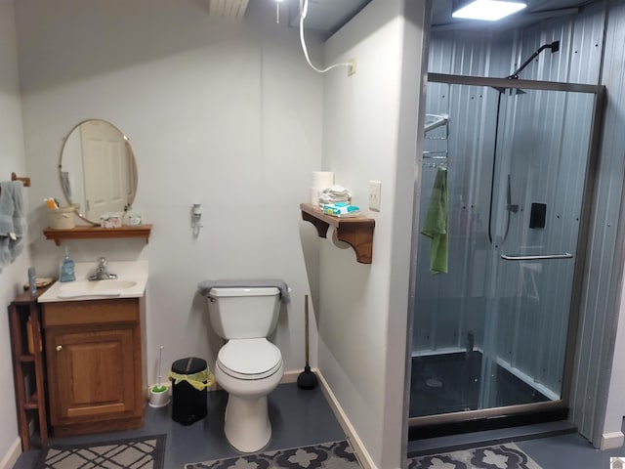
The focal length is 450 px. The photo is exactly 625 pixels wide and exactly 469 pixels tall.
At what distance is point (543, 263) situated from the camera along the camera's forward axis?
2756 millimetres

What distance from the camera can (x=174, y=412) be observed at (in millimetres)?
2629

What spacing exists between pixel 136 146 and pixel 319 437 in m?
2.00

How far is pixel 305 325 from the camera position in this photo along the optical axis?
10.2 feet

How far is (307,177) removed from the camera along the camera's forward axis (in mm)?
2955

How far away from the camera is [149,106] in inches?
104

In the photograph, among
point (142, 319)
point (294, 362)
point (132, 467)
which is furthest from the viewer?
point (294, 362)

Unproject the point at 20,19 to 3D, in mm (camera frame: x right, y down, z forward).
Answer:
(-1577, -1165, 2418)

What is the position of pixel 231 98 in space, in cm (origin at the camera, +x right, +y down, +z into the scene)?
(-50, -84, 276)

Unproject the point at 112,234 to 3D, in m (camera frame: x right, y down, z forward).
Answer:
(-1.16, 0.00, 2.61)

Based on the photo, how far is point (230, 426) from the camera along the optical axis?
246 centimetres

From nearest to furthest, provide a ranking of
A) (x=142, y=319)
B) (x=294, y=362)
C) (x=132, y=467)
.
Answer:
(x=132, y=467), (x=142, y=319), (x=294, y=362)

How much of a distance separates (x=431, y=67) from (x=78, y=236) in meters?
2.48

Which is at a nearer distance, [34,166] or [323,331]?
[34,166]

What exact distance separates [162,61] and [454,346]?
2.67 meters

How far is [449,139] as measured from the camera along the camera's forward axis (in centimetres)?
297

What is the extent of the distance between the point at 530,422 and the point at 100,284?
263 centimetres

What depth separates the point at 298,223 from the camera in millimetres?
2979

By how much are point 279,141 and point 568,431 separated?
2.42 m

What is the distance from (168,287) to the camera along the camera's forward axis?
2.84 m

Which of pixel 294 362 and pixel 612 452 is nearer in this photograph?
pixel 612 452

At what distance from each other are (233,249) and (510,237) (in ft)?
5.84

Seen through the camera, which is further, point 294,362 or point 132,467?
point 294,362
